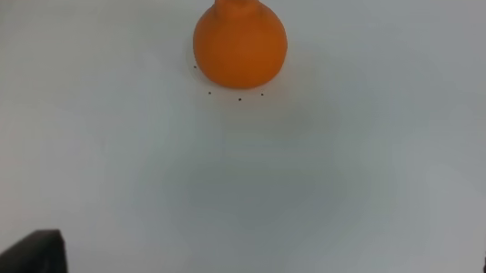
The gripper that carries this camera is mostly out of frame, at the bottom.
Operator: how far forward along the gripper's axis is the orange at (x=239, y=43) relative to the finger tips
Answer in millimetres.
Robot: 361
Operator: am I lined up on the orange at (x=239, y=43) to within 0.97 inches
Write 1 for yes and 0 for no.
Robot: 0
